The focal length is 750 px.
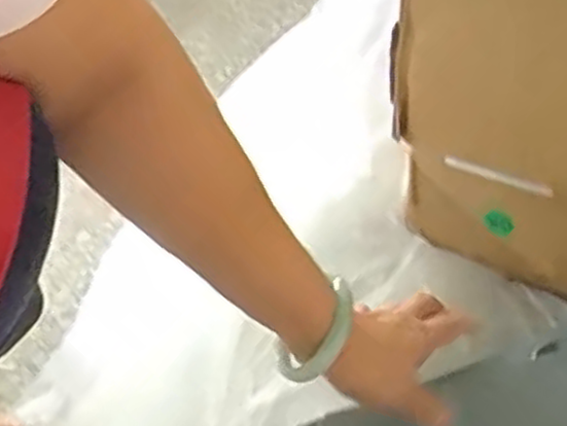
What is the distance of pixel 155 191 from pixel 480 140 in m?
0.310

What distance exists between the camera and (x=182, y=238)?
430 millimetres

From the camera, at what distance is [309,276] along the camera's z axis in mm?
463

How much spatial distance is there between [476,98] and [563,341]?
0.209m

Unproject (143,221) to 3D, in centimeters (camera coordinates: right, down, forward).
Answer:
(-7.7, 0.4, 42.6)

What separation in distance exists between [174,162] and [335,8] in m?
0.666

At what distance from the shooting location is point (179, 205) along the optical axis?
0.413m

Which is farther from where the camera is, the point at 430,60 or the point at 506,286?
the point at 506,286

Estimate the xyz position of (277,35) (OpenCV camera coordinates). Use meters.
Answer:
(-0.009, -0.263, 1.098)

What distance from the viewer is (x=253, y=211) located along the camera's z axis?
43.3cm

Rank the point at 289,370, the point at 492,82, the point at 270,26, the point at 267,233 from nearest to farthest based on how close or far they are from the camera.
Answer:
the point at 267,233 < the point at 289,370 < the point at 492,82 < the point at 270,26

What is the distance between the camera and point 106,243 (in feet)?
2.637

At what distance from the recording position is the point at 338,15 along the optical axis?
3.282ft

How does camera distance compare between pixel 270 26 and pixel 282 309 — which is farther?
pixel 270 26

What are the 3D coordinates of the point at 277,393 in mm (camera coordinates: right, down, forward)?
(-4, 139, 611)

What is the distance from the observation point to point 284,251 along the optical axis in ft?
1.487

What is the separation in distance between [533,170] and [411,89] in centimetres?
11.8

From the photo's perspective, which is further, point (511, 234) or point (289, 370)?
point (511, 234)

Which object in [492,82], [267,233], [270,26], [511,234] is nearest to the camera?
[267,233]

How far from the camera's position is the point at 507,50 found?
1.851 ft

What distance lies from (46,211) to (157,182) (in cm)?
7.2

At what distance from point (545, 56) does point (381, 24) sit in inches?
17.15

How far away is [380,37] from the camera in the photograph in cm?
95.6
